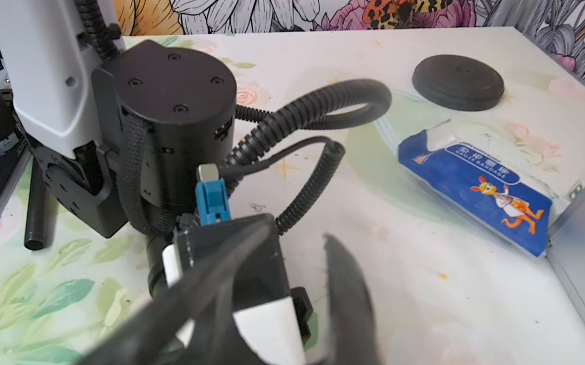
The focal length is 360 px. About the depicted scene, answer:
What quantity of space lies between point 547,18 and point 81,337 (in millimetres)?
774

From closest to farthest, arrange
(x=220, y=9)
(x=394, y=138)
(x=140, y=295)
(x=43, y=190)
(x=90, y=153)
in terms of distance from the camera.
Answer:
(x=90, y=153) → (x=140, y=295) → (x=43, y=190) → (x=394, y=138) → (x=220, y=9)

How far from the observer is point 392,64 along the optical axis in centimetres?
55.5

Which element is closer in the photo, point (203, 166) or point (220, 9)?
point (203, 166)

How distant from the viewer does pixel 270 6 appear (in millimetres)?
626

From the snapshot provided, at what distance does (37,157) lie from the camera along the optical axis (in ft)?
0.75

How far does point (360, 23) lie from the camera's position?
670 mm

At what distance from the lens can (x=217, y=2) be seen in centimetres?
61.0

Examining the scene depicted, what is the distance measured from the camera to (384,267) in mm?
310

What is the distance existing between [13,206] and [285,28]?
498 mm

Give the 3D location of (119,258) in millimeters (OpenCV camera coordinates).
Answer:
(-148, 61, 290)

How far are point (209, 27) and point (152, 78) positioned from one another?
50.1cm

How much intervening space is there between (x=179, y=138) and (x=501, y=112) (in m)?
0.45

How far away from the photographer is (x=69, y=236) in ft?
0.99

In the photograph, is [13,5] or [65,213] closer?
[13,5]

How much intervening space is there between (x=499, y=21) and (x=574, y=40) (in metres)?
0.13

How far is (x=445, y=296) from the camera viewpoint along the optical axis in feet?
0.97

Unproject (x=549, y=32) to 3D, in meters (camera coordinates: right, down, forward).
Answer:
(0.409, -0.222, 0.638)

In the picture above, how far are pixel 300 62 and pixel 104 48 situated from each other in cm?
38.5

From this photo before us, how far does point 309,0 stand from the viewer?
0.63 m

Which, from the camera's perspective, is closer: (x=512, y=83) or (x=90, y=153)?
(x=90, y=153)

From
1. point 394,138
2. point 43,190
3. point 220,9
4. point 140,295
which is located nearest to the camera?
point 140,295

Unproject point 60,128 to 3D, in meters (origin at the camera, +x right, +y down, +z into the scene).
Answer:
(-0.131, -0.028, 0.193)
